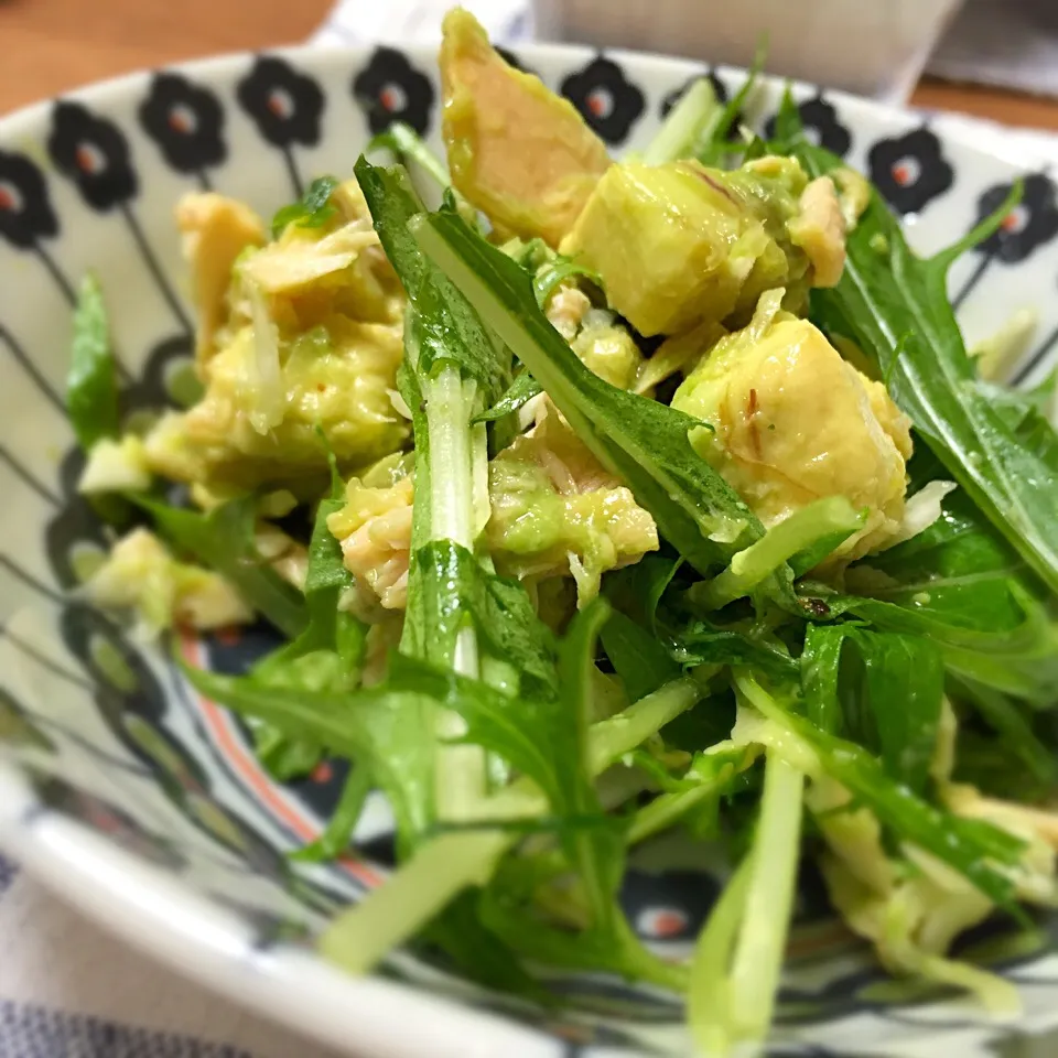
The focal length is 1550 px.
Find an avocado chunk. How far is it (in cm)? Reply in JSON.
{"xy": [798, 425], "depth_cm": 16.3}
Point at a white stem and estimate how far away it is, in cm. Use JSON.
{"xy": [460, 530], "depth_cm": 15.6}
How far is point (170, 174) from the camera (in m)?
0.214
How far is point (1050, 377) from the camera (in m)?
0.201
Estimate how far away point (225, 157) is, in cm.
21.8
